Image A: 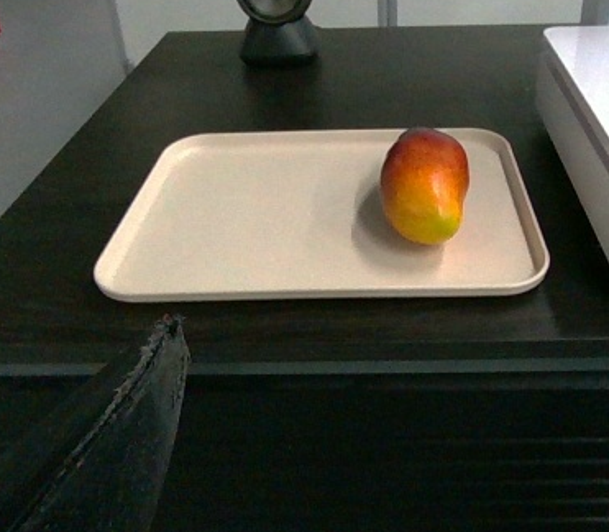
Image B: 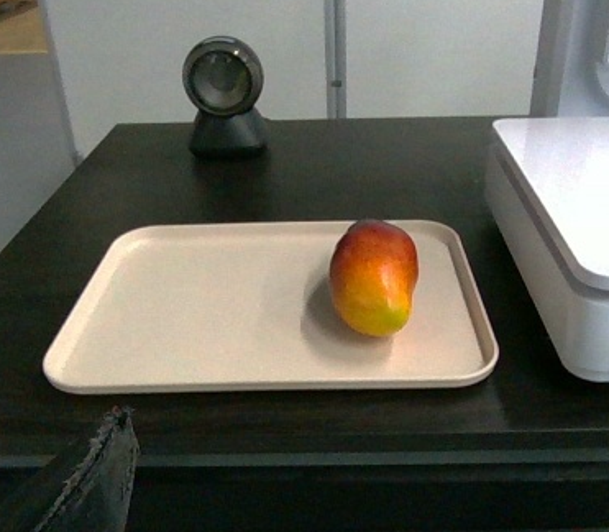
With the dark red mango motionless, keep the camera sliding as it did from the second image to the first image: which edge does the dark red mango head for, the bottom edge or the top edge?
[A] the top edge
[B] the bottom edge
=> A
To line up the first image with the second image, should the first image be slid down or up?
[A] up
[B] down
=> B
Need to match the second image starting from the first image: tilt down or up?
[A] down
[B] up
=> B
